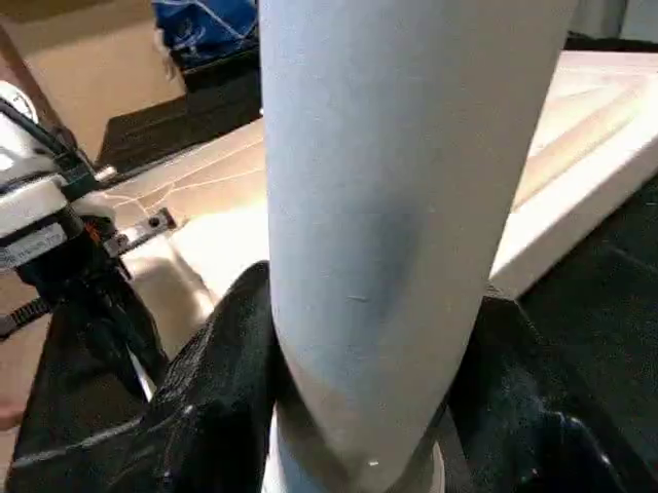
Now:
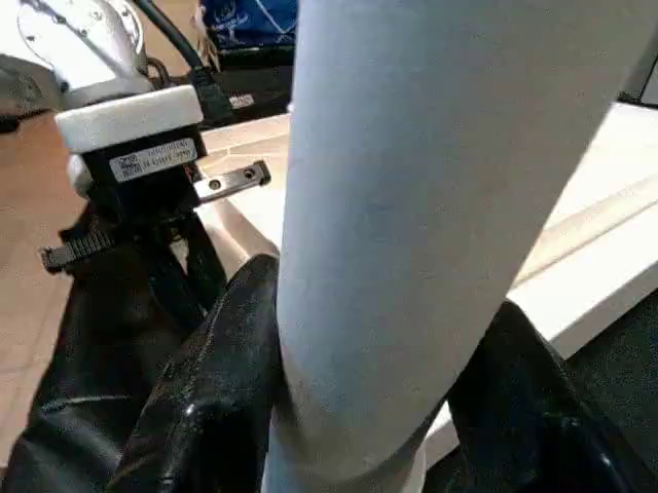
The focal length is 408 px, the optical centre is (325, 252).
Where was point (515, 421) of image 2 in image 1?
on the gripper
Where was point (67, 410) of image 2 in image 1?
[37, 470]
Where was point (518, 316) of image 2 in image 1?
on the gripper
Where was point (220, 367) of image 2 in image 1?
on the gripper
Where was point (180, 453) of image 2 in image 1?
on the gripper
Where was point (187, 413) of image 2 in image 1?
on the gripper
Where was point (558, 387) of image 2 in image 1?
on the gripper
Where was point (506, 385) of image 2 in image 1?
on the gripper
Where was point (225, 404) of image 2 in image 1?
on the gripper
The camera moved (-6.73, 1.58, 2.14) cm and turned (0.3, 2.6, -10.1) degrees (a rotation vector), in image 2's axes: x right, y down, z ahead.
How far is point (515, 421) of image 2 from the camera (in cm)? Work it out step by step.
Match in image 1: it moves with the camera, so can't triangulate
Depth by eye: about 6.1 cm
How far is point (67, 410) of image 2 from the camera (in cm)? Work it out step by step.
Match in image 1: (37, 470)
Lens distortion: small
With the camera's turn undone = (37, 470) rotated by (-0.3, -2.6, 10.1) degrees = (-28, 423)
Shift in x = -28 - 67 = -95 px
Pixels from centre = -28 - 325 = -353 px
Depth = (focal length * move right - pixels from centre * move ahead) / shift = (408 * (-6.73) - (-353) * 2.14) / (-95) = (-2745.84 - (-755.42)) / (-95) = -1990.42 / (-95) = 21.0 cm
